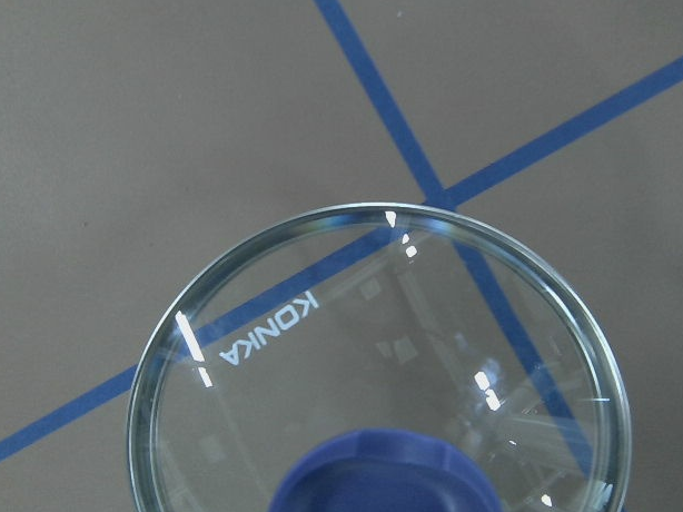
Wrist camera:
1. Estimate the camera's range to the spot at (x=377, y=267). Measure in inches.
10.3 in
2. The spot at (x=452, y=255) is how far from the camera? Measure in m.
0.260 m
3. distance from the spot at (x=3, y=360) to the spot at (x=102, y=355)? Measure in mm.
59 mm
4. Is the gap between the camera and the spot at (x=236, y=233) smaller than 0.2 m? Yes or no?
No
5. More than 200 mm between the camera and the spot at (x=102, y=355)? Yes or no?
Yes
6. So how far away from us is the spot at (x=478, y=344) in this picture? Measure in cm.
26.1 cm
